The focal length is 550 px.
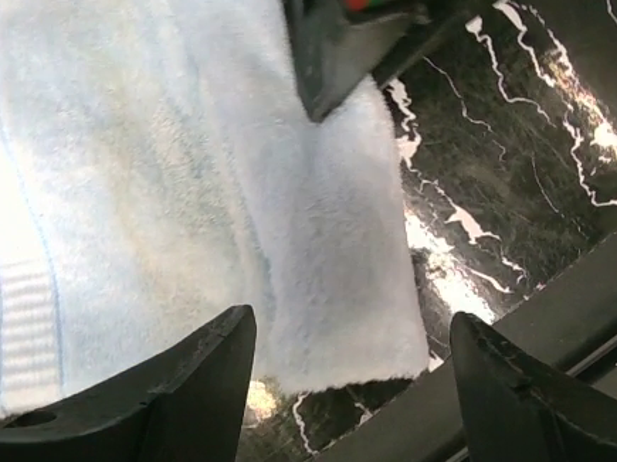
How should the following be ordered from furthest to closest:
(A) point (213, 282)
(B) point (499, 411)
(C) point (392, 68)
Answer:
(A) point (213, 282)
(C) point (392, 68)
(B) point (499, 411)

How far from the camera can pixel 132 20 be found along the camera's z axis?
0.759ft

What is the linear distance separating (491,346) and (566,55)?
0.512ft

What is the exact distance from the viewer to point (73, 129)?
23.4cm

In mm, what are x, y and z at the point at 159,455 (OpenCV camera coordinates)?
(-22, 34, 84)

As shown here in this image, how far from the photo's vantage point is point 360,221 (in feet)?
0.676

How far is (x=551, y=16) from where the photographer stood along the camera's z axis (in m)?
0.216

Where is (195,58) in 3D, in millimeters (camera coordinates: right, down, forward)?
(-41, -63, 209)

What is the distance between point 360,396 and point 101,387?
0.147 meters

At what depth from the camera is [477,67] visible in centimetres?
21.9

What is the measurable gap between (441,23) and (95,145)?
0.152 metres

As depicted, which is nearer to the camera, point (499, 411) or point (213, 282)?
point (499, 411)

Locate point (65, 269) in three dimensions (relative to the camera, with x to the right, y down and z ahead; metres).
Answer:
(-0.098, 0.016, 0.233)

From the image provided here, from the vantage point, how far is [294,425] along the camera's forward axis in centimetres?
22.5

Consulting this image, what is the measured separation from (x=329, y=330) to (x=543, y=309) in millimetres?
89

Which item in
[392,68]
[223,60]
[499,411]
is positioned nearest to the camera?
[499,411]

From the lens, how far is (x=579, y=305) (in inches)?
8.52

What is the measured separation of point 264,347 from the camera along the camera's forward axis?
8.74 inches

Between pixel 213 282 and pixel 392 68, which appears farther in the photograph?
pixel 213 282

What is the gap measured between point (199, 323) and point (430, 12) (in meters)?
0.151

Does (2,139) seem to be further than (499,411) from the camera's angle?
Yes

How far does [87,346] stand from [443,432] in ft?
0.489

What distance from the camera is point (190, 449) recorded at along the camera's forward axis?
0.321ft
